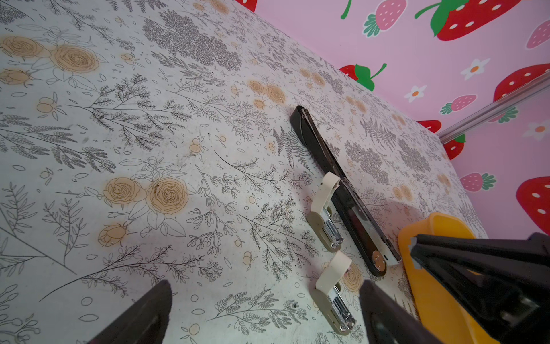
(1) To hold on to the yellow bin at pixel (444, 317) for as long as possible while panning, which way should the camera go, right or left?
1. left
2. right
Solution: 2
(2) Taking x to grow rightward, would the offset dx = x_object - x_centre for the stapler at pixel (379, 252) be positive or negative?
1. negative
2. positive
Solution: 2
(3) Splitting the photo down the middle, which half would be wrong to throw away if the stapler is needed, left or right?
1. left
2. right
Solution: 2
